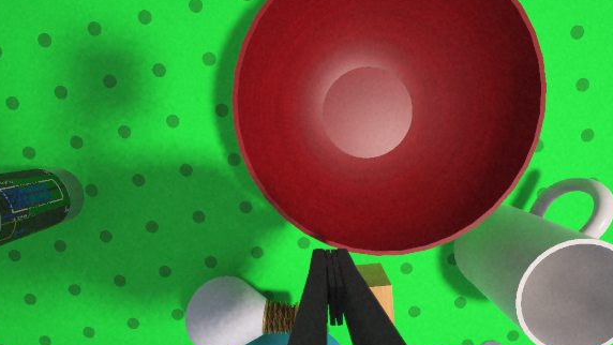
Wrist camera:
<question>What's the range from the camera to the mug seen at column 566, row 283 (millimeters)? Answer in JSON.</question>
<answer>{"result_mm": 225}</answer>
<question>Camera-to-bulb seen at column 233, row 315 range (millimeters)? Answer in JSON.</question>
<answer>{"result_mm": 220}</answer>
<question>Camera distance of the bottle seen at column 20, row 205 (millimeters)? Answer in JSON.</question>
<answer>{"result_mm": 206}</answer>
<question>So how far away from us is the bowl seen at column 389, row 106 in this picture (millimeters)? Answer in JSON.</question>
<answer>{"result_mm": 241}</answer>
<question>closer one? pixel column 586, row 214 / pixel column 275, row 36
Answer in JSON.</question>
<answer>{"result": "pixel column 275, row 36"}</answer>
<question>Range to pixel column 166, row 305 (millimeters)? Answer in JSON.</question>
<answer>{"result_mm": 274}</answer>
<question>Give me the depth of pixel column 557, row 83. I need it in millimeters. Answer in JSON.</question>
<answer>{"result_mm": 239}</answer>
